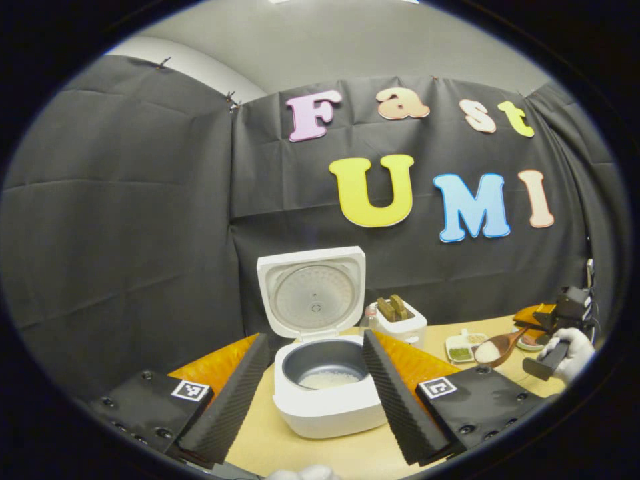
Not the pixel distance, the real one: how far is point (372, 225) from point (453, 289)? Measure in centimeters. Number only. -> 50.1
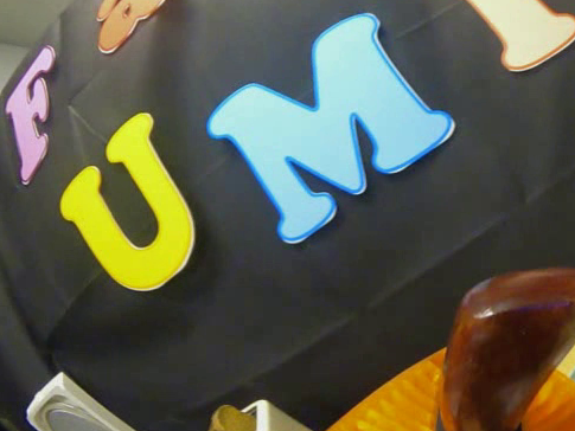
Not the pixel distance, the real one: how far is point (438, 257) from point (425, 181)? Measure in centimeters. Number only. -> 13.9
